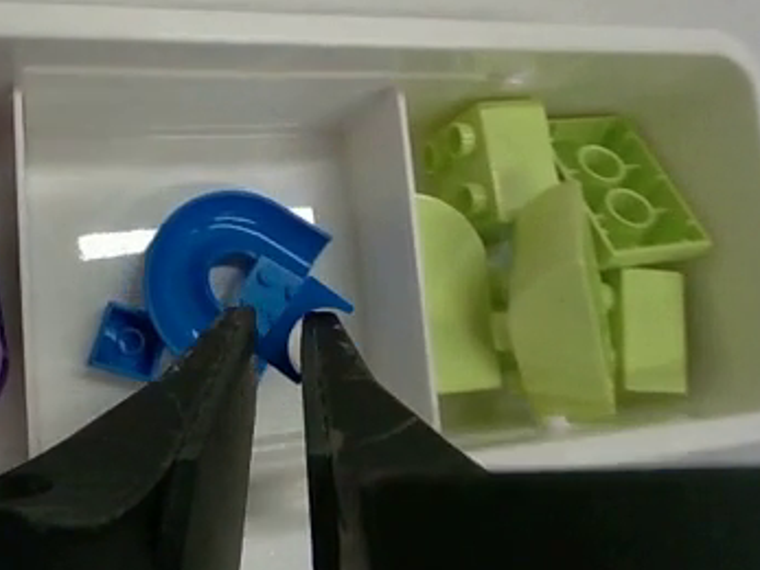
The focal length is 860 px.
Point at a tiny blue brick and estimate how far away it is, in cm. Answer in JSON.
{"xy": [128, 349], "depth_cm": 20.3}
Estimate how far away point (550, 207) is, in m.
0.196
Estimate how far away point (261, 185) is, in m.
0.228
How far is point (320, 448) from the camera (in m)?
0.088
